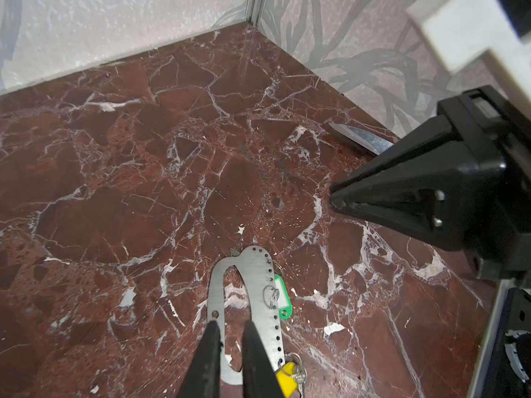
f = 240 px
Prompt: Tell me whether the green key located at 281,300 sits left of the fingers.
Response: No.

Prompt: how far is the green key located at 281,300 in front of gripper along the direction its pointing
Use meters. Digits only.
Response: 0.147

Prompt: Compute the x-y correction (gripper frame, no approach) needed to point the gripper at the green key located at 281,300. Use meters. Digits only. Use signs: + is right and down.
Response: [0.064, 0.146]

